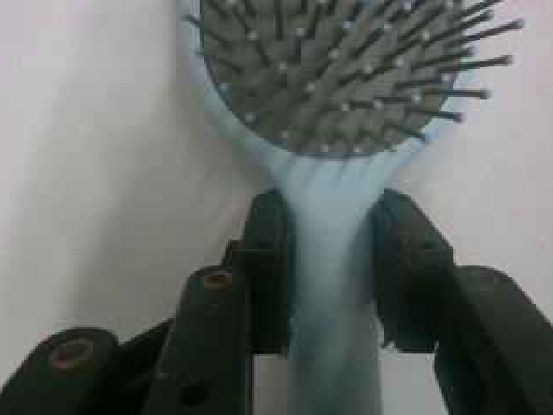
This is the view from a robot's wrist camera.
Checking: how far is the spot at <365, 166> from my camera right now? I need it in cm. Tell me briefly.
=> About 8.2 centimeters from the camera.
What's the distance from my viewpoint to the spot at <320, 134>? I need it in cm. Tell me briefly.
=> Looks like 8.1 centimeters.
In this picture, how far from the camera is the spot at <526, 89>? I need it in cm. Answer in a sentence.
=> I'd say 10.2 centimeters.
